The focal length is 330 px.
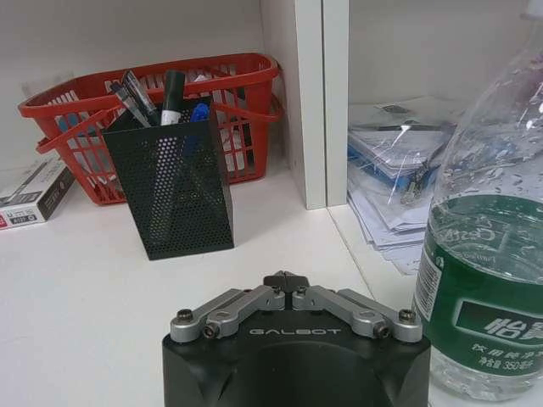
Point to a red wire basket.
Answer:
(241, 86)

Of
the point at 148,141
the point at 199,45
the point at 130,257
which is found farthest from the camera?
the point at 199,45

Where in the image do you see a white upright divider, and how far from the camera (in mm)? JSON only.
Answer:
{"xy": [306, 92], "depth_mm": 255}

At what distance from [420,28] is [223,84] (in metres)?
0.336

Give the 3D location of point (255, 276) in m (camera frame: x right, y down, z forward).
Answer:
(-0.009, 0.053, 0.246)

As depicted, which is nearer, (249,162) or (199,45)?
(249,162)

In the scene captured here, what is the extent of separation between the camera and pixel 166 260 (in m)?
0.271

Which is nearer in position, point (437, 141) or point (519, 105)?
point (519, 105)

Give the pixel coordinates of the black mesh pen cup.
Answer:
(174, 192)

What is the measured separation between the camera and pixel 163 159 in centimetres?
22.9

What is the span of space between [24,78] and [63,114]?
22.1cm

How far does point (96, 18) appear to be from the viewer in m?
0.410

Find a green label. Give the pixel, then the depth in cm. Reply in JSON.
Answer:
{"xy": [484, 247], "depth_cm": 11.7}

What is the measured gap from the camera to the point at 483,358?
13.6cm

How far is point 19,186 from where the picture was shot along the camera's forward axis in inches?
14.98

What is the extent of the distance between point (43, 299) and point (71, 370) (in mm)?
80

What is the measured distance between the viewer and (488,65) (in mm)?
501

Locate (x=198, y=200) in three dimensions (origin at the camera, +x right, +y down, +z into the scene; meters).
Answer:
(-0.052, -0.004, 0.249)

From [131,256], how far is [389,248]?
0.689ft

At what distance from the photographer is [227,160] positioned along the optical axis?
1.153 ft

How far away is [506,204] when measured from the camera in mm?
109
